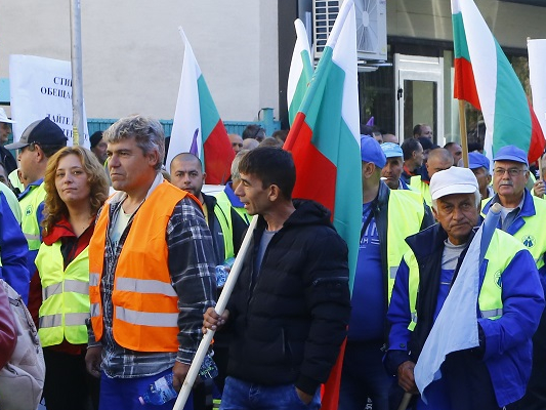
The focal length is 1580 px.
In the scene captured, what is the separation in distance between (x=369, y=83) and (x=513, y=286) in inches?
660

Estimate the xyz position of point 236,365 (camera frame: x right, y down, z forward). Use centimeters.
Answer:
(-16, 69, 683)

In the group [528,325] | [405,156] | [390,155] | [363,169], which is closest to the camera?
[528,325]

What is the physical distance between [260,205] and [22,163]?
3338 millimetres

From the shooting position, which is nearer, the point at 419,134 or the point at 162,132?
the point at 162,132

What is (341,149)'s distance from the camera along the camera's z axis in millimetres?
7606

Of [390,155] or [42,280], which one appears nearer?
[42,280]

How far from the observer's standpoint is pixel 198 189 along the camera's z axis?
999cm

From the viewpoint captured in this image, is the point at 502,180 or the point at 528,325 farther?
the point at 502,180

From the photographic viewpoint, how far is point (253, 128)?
13.8 metres

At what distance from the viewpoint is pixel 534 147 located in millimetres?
12606

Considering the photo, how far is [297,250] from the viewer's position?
266 inches

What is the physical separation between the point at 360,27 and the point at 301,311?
1437cm

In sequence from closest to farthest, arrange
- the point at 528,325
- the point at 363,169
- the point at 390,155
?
the point at 528,325, the point at 363,169, the point at 390,155

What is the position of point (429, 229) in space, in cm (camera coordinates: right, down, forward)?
(71, 11, 713)

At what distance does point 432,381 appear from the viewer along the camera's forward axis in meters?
6.67

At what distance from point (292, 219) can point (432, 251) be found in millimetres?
672

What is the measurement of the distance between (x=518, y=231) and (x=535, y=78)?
388 cm

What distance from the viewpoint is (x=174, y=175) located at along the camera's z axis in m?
9.99

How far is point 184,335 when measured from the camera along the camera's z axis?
23.3 feet

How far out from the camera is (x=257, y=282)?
269 inches

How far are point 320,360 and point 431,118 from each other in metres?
18.5

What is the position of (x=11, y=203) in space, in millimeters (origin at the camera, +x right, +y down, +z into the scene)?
(-1404, -6, 8716)
